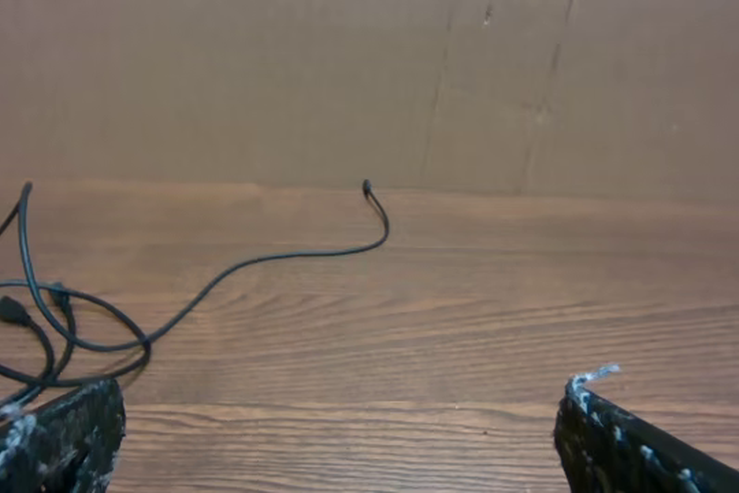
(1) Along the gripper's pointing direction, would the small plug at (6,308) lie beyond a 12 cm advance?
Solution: Yes
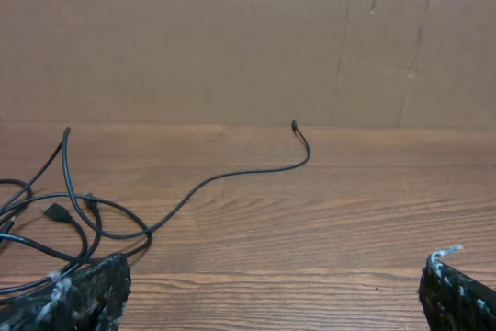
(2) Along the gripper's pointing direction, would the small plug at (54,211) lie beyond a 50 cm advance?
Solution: No
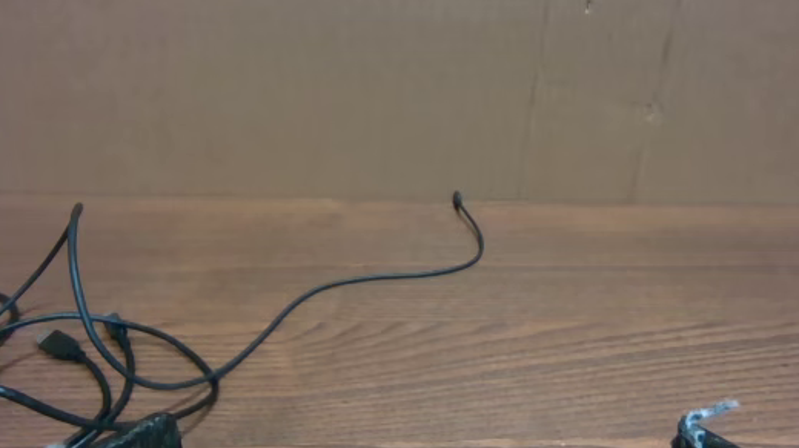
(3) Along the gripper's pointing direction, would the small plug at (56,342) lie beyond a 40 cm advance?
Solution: No
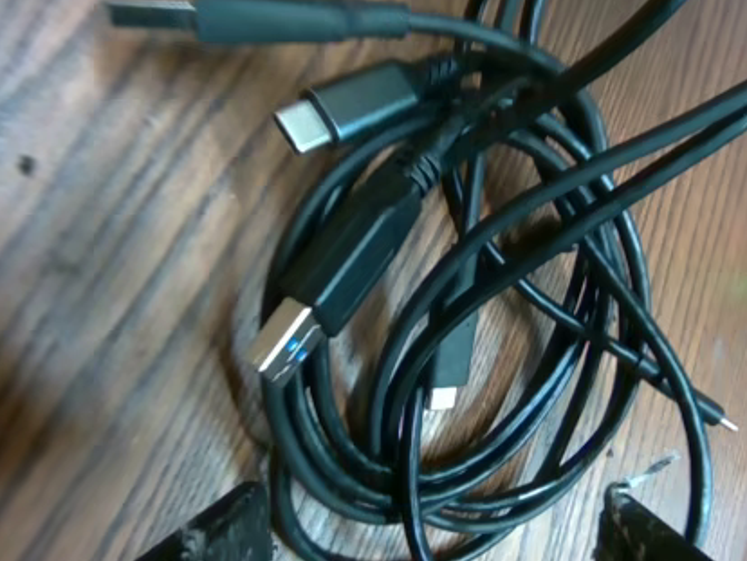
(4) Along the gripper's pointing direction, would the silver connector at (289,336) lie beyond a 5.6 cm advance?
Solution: No
